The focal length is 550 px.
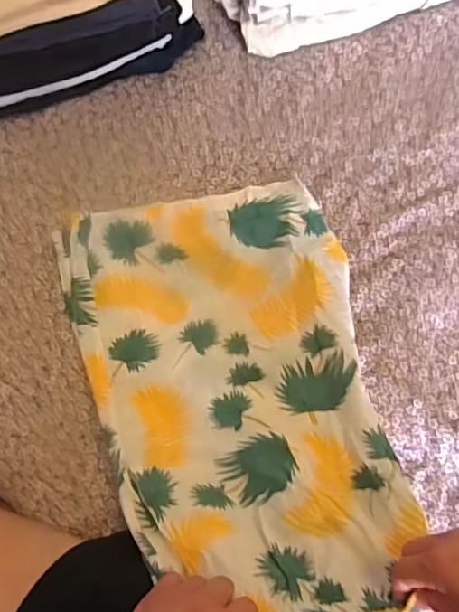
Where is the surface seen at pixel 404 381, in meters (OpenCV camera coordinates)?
(0.184, 0.083, 0.584)

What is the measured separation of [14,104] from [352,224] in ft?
1.444

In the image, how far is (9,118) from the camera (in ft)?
2.315

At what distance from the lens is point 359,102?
727 millimetres

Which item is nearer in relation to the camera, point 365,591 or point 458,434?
point 365,591

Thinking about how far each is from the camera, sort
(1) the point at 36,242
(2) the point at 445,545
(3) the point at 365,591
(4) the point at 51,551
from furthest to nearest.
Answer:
(1) the point at 36,242 > (4) the point at 51,551 > (3) the point at 365,591 > (2) the point at 445,545

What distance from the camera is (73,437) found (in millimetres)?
562

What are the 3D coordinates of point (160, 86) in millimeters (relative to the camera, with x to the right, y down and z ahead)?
(-88, -268, 729)

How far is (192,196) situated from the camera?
664mm

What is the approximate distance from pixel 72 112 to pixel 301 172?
292 mm

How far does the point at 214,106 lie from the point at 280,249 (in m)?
0.224

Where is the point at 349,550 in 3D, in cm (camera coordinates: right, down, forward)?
(10.2, 20.8, 44.5)

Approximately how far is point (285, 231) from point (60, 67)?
32.3cm

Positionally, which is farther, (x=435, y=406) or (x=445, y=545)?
(x=435, y=406)

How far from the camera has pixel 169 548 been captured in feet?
1.495

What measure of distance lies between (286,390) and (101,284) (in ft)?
0.756

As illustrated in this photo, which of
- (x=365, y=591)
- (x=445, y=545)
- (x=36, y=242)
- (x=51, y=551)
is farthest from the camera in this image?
(x=36, y=242)

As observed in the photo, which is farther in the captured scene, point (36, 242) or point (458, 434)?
point (36, 242)

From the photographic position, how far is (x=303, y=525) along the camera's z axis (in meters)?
0.464

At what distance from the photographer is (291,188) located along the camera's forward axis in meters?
0.641

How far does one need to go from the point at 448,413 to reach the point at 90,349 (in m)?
0.380

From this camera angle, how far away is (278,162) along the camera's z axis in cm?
69.0

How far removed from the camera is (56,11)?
0.618 meters
